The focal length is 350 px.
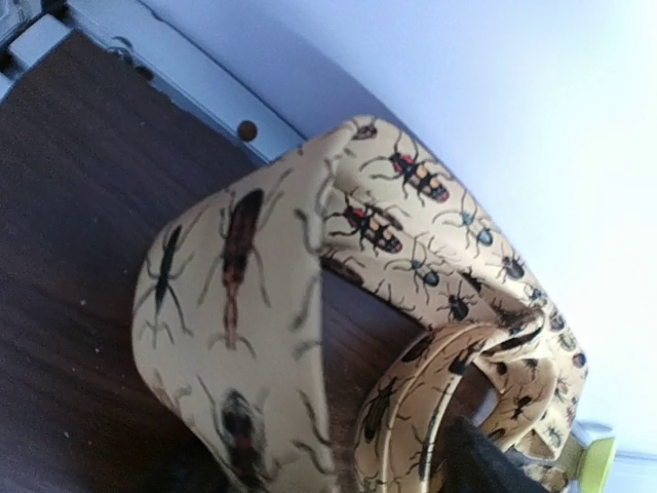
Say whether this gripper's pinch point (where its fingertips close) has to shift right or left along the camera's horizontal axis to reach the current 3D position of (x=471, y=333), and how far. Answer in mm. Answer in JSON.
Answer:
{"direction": "right", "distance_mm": 52}

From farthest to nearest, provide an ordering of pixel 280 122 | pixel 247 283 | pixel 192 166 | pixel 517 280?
1. pixel 517 280
2. pixel 280 122
3. pixel 192 166
4. pixel 247 283

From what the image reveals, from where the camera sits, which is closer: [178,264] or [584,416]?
[178,264]

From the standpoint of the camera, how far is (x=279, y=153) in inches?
4.74

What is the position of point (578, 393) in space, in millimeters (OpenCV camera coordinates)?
(195, 110, 217)

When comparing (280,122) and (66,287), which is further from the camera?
(280,122)

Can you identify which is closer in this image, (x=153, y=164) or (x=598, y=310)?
(x=153, y=164)

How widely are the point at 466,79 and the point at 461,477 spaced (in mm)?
106

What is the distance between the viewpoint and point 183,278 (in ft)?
0.21

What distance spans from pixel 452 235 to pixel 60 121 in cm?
13.8

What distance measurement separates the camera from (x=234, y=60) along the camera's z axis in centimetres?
10.9

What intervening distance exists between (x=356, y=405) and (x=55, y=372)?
4.26 inches

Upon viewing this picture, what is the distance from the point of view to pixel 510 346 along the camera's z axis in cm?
15.0

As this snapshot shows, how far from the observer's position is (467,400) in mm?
181

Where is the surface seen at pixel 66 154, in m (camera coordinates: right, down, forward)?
(-0.078, -0.030, 0.076)

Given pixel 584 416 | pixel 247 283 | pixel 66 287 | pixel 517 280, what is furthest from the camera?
pixel 584 416

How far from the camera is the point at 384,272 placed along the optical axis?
0.13 m

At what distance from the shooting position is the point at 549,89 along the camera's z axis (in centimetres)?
7.9

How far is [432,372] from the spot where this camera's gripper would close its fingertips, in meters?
0.04

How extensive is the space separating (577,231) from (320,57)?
0.12m

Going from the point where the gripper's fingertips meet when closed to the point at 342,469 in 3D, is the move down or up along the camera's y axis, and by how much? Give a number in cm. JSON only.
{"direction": "down", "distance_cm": 3.3}

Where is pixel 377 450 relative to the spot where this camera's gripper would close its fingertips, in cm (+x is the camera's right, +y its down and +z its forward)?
(1.3, 1.7, 1.9)

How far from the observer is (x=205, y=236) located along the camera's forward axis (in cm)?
6.4

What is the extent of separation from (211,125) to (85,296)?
2.63 inches

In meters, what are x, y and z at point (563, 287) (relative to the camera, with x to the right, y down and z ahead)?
(0.119, 0.016, 0.155)

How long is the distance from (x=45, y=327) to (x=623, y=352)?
12.55 inches

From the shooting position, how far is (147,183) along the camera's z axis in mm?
91
